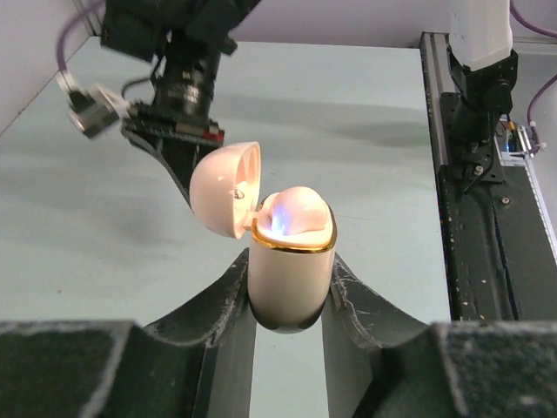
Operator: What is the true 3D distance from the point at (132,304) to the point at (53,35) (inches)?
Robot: About 24.4 in
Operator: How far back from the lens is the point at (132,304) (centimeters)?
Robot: About 43.9 cm
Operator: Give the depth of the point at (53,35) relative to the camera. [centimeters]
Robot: About 75.7 cm
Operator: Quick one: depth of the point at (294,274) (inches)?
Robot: About 3.7 in
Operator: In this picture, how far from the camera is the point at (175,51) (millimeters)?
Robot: About 384 mm
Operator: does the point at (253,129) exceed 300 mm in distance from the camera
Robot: Yes
